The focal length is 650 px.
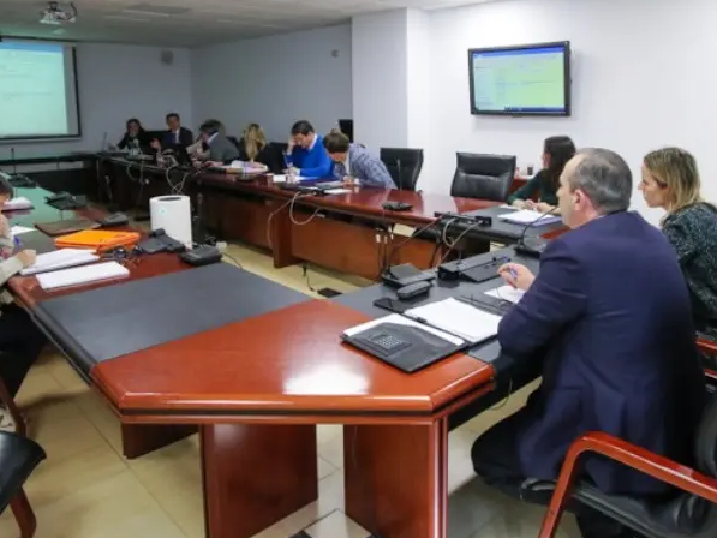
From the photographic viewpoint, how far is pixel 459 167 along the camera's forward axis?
15.3 ft

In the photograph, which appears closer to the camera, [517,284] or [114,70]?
[517,284]

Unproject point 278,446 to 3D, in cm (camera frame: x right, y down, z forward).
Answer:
(-23, 52, 190)

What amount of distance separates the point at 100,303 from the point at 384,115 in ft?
18.1

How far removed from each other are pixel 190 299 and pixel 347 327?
0.56 meters

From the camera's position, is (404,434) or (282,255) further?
(282,255)

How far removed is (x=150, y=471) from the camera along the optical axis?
2.33 meters

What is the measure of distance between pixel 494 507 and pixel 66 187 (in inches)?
345

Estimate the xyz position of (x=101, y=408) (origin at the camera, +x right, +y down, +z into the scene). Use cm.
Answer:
(-110, 60, 283)

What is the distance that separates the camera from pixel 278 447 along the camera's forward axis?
6.25 ft

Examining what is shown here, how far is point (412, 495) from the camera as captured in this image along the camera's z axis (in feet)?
5.60

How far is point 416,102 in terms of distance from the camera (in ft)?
22.5

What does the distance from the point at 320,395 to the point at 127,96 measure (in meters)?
10.1

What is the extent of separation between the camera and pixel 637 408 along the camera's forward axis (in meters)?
1.40

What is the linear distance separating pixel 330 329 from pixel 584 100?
4.61 m

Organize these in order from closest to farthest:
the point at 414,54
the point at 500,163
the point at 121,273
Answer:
1. the point at 121,273
2. the point at 500,163
3. the point at 414,54

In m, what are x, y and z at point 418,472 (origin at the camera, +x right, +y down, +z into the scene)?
(0.16, 0.53, 1.66)

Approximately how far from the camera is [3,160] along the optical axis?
908 centimetres

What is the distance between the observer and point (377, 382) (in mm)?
1402

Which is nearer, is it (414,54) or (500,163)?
(500,163)

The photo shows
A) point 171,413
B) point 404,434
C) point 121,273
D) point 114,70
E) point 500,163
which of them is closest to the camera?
point 171,413

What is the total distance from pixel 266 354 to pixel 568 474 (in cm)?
74

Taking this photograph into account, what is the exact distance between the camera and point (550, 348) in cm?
154
